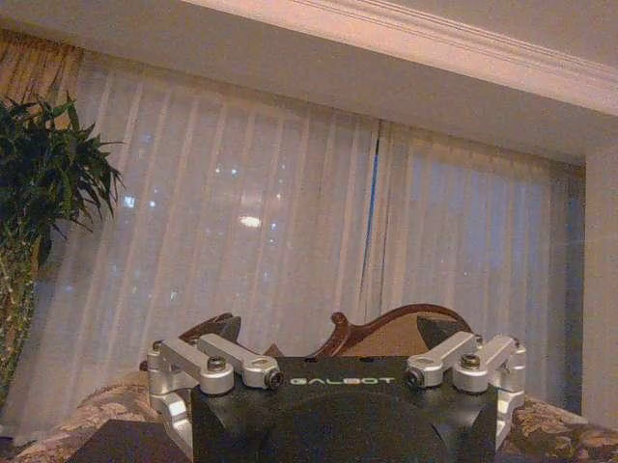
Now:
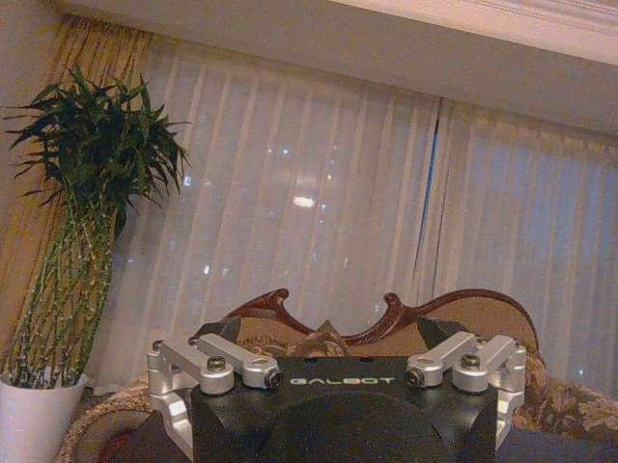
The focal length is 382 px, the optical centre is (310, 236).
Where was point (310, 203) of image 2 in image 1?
[256, 223]
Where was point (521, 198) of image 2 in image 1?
[458, 214]
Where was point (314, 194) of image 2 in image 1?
[260, 214]
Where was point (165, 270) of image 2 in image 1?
[100, 299]
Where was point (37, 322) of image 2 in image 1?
out of view
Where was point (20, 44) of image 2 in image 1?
out of view
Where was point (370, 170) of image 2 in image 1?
[314, 189]
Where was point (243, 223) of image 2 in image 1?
[185, 246]
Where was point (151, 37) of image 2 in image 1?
[81, 52]
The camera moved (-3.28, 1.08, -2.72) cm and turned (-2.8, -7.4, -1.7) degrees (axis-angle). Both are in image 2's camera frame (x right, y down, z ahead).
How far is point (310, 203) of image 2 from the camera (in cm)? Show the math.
Match in image 1: (256, 223)
Lens distortion: small
Corrected for the turn = (256, 223) rotated by (2.8, 7.4, 1.7) degrees = (306, 204)
Parallax in x = 306 - 310 = -4 px, too small to triangulate
Estimated depth ≈ 260.4 cm
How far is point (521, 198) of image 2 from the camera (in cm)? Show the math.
Match in image 1: (458, 214)
Lens distortion: small
Corrected for the turn = (458, 214) rotated by (2.8, 7.4, 1.7) degrees = (520, 199)
Parallax in x = 520 - 521 = -1 px, too small to triangulate
Estimated depth ≈ 275.7 cm
